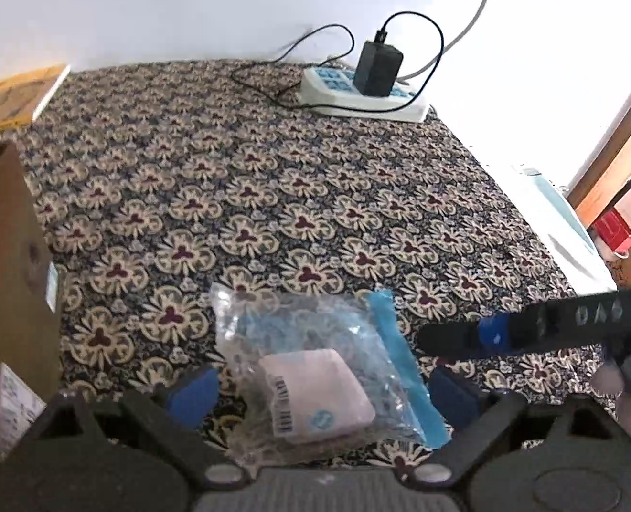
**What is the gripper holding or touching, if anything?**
The gripper doesn't appear to be holding anything, though a clear plastic bag lies between its fingers.

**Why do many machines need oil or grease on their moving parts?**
Oil or grease reduces friction, so the parts move smoothly and wear out more slowly.

**When you look at this picture and think about how far things are from the camera, which would you say is nearer, the power strip @ <366, 95> or the spot at pixel <164, 262>?**
spot at pixel <164, 262>

**Estimate depth: the spot at pixel <93, 114>. Answer in centimeters. Digits only.**
33.8

**Need depth of the flower-patterned bedspread @ <270, 195> from the camera. Answer in centimeters. Digits only.**
29.5

**is the spot at pixel <384, 91> behind the spot at pixel <228, 160> depth-wise**
Yes

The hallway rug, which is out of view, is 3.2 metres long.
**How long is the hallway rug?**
3.2 metres

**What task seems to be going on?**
Probably picking up a plastic bag

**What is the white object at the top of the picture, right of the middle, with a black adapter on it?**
It is a white power strip with a black adapter plugged into it.

